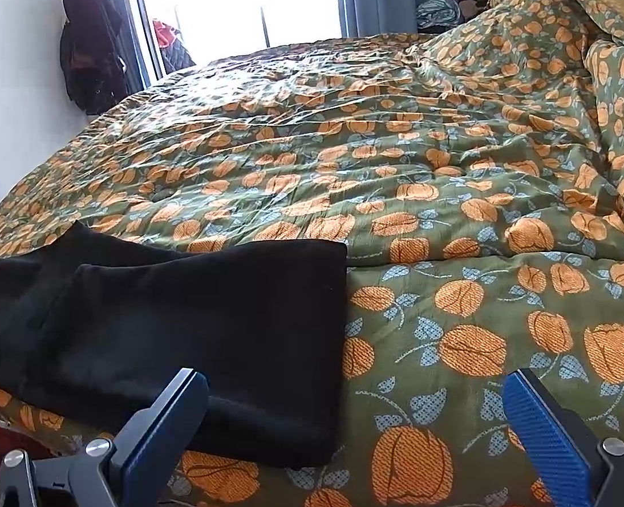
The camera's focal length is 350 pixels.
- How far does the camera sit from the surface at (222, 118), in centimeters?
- The surface at (222, 118) sits about 78.7 cm away.
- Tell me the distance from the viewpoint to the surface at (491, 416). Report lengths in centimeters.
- I'd say 16.9 cm.
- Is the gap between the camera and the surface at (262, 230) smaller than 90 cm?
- Yes.
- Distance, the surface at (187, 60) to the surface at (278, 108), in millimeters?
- Roughly 3106 mm in a straight line.
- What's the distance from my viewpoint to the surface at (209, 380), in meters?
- Approximately 0.210 m.
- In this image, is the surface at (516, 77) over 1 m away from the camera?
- No.
